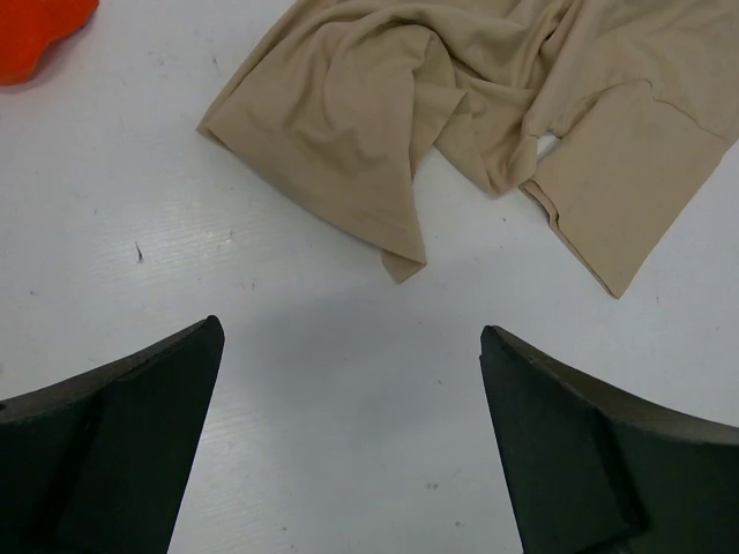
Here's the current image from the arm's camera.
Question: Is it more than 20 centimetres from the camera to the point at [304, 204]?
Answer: yes

